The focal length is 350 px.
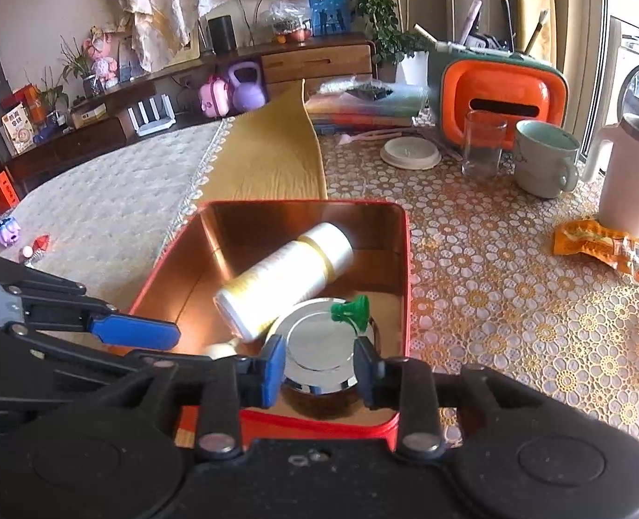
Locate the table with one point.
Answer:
[491,271]

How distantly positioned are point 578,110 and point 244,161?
1504 mm

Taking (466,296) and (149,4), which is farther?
(149,4)

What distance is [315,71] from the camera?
1.45 m

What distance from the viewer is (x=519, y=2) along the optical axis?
0.92 metres

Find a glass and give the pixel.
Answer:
(484, 145)

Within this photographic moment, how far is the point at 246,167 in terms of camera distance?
18.98 inches

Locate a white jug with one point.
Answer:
(635,178)

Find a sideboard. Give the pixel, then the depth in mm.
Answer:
[319,62], 1422 mm

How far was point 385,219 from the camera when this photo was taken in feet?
0.91

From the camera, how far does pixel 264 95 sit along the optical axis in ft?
5.11

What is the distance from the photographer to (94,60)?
149.6 cm

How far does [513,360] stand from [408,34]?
163.9 cm

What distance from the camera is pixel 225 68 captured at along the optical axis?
1529mm

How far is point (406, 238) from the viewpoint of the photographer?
0.794ft

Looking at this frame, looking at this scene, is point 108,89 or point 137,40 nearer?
point 137,40

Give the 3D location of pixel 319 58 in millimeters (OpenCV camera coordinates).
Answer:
(-2, -930, 1413)

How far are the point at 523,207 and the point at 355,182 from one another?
0.21m

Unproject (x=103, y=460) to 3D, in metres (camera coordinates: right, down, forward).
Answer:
(-0.038, 0.035, 0.044)

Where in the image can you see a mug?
(544, 159)

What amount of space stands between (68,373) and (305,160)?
0.42m

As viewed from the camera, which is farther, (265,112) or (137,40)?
(137,40)
